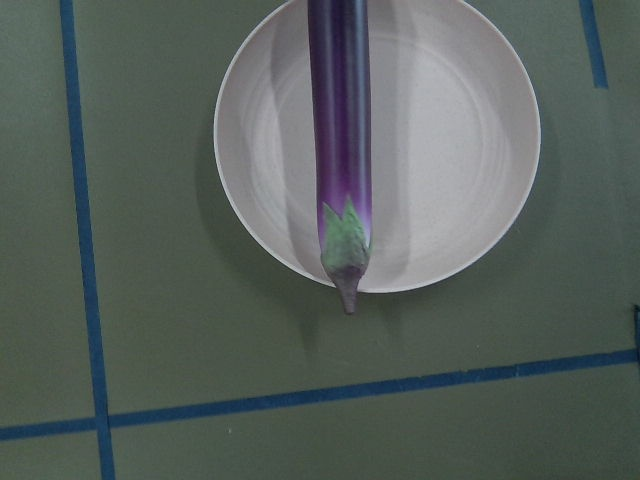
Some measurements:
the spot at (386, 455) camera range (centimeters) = 34.0
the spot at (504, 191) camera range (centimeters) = 33.7
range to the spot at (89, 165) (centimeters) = 35.3
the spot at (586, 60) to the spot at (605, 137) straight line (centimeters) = 6.2
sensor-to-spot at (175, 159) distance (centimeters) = 35.3
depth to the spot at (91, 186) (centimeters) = 35.2
